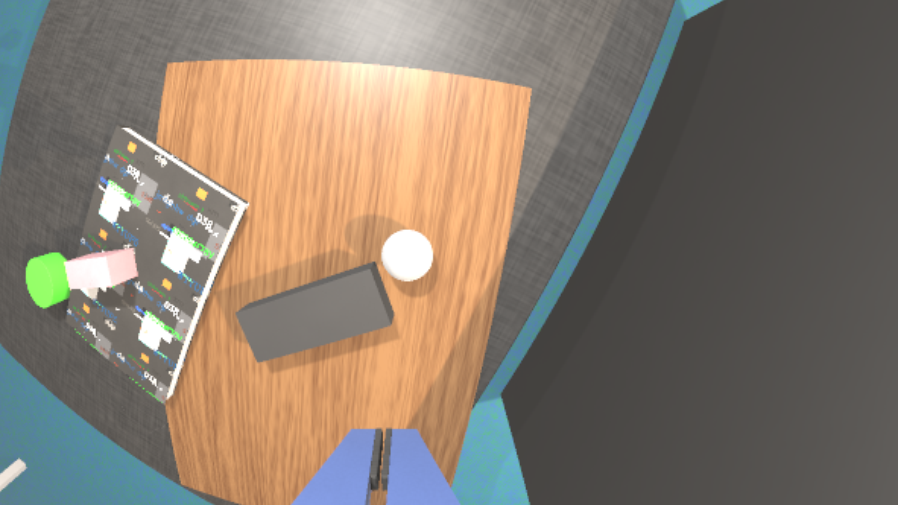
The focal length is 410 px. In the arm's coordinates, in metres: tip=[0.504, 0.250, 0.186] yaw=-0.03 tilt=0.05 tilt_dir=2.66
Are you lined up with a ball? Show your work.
Ball: at (407, 254)
Where the gripper would land: (415, 272)
Offset right in the image ≈ -0.004 m
Offset up in the image ≈ 0.015 m
Image right, in the arm's axes = (cos(yaw), sin(yaw)) = (cos(-0.03), sin(-0.03)) = (1.000, -0.030)
Image up, in the arm's axes = (-sin(yaw), cos(yaw)) = (0.030, 1.000)
Move = offset right × image right + offset up × image up = -0.004 × (1.000, -0.030) + 0.015 × (0.030, 1.000) = (-0.004, 0.015) m
Goal = tip + move = (0.504, 0.250) + (-0.004, 0.015) = (0.500, 0.265) m
Length of the move = √((-0.004)² + 0.015²) = 0.016 m
Lined up (within 0.02 m)? 0.016 < 0.02, so yes
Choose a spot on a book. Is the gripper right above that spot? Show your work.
Book: at (167, 256)
Where the gripper would land: (415, 272)
Offset right in the image ≈ -0.227 m
Offset up in the image ≈ 0.013 m
Image right, in the arm's axes = (cos(yaw), sin(yaw)) = (cos(-0.03), sin(-0.03)) = (1.000, -0.030)
Image up, in the arm's axes = (-sin(yaw), cos(yaw)) = (0.030, 1.000)
Move = offset right × image right + offset up × image up = -0.227 × (1.000, -0.030) + 0.013 × (0.030, 1.000) = (-0.227, 0.020) m
Goal = tip + move = (0.504, 0.250) + (-0.227, 0.020) = (0.277, 0.270) m
Length of the move = √((-0.227)² + 0.020²) = 0.228 m
Lined up (within 0.02 m)? 0.228 ≥ 0.02, so no
